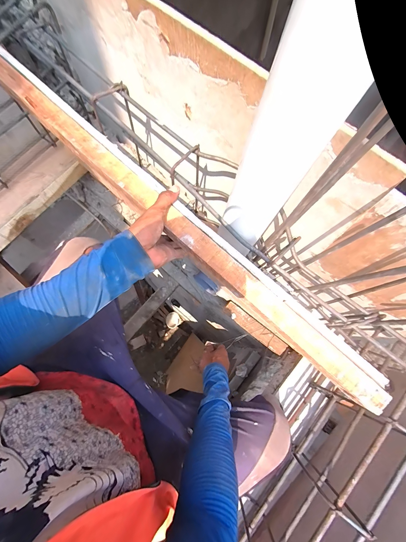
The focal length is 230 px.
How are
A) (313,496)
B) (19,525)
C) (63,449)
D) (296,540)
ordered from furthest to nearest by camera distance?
(313,496)
(296,540)
(63,449)
(19,525)

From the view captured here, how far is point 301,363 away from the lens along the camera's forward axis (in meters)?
0.580

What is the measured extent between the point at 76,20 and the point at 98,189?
1.400ft

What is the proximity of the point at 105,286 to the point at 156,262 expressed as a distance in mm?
82

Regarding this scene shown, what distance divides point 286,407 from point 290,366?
0.342 feet

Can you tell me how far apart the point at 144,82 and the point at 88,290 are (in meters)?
0.488

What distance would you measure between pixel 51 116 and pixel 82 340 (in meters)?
0.411

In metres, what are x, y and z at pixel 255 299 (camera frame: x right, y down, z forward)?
(0.080, 0.049, 0.350)

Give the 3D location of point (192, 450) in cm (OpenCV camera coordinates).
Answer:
(-1.7, 30.1, 33.8)

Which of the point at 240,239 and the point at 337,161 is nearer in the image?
the point at 337,161

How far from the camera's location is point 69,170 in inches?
28.55

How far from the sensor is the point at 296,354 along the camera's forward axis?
2.045ft

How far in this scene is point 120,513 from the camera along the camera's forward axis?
0.586 feet

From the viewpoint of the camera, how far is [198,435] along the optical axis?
356 millimetres

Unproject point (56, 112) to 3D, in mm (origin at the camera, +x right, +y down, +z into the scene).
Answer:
(-256, -266, 417)

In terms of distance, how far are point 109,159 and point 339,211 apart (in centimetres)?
39.5

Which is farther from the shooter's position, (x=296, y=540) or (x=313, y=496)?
(x=313, y=496)

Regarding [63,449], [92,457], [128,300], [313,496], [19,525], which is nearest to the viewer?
[19,525]

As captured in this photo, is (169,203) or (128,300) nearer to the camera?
(169,203)

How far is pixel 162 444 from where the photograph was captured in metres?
0.392

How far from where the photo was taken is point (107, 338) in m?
0.459

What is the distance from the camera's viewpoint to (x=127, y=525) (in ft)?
0.570

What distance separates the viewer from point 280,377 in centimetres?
59.5
